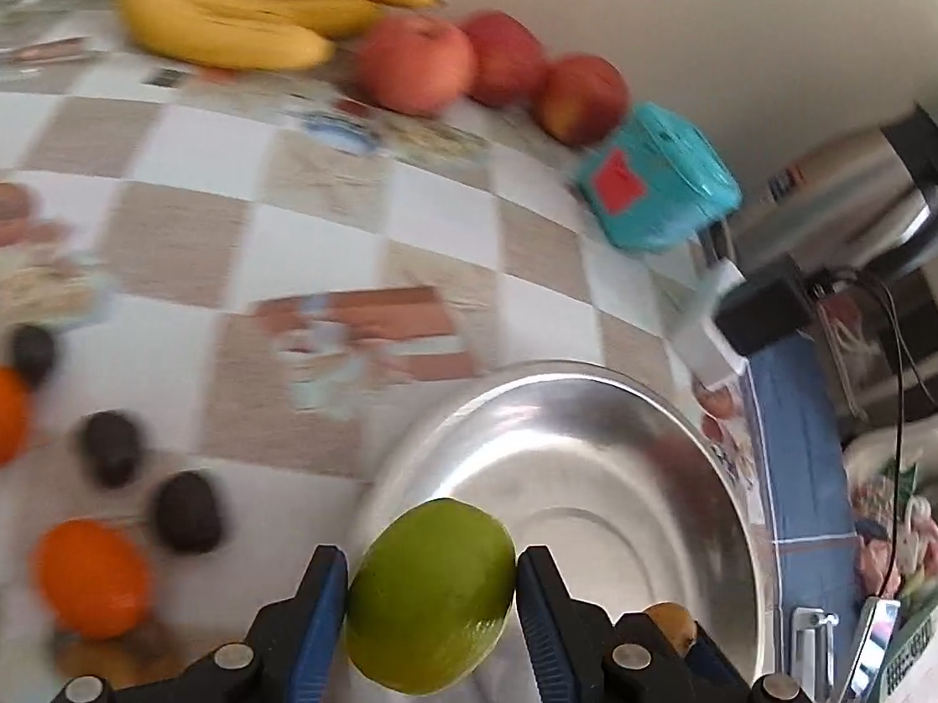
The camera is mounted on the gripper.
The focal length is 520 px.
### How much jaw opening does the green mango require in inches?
around 1.5in

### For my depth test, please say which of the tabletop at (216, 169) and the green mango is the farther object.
the tabletop

